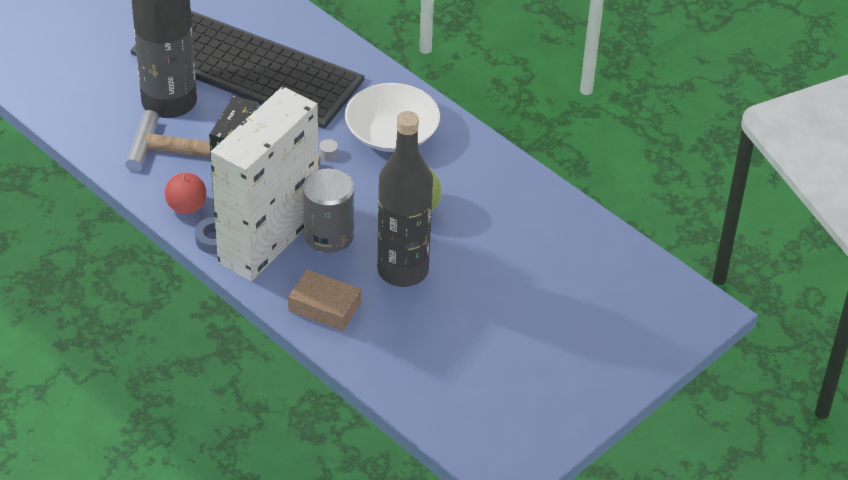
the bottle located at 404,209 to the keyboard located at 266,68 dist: 1.7 ft
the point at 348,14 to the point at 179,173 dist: 5.7 ft
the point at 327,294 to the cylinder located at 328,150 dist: 1.0 ft
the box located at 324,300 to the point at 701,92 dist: 6.1 ft
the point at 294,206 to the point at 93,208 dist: 4.5 ft
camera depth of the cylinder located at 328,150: 10.3 ft
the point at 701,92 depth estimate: 15.0 ft
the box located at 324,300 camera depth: 9.6 ft
